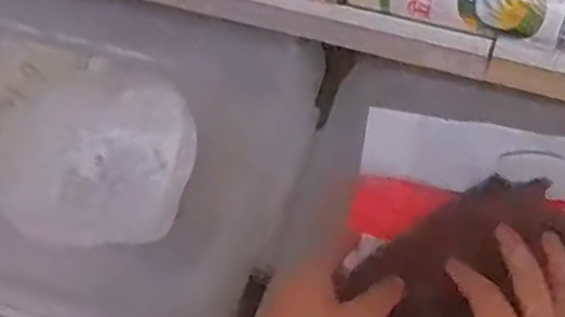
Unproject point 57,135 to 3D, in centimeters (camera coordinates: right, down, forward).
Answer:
(-18.6, -2.0, 65.3)

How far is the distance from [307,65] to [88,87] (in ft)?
0.648

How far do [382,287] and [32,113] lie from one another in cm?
35.2

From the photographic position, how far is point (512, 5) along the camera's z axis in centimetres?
49.8

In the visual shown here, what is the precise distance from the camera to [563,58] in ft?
1.651

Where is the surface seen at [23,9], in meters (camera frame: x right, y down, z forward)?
(-0.248, -0.147, 0.759)

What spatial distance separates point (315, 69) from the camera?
0.703 m

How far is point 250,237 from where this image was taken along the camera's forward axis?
62.2 cm

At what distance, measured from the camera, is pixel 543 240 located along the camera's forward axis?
1.601ft

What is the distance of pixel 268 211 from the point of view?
0.635m

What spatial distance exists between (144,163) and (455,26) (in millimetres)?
292

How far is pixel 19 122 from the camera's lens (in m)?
0.656

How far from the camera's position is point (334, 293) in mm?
464

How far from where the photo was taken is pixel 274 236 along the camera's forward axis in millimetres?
632

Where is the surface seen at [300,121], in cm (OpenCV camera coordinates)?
(1.9, -3.4, 66.5)

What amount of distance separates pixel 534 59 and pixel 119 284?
375mm
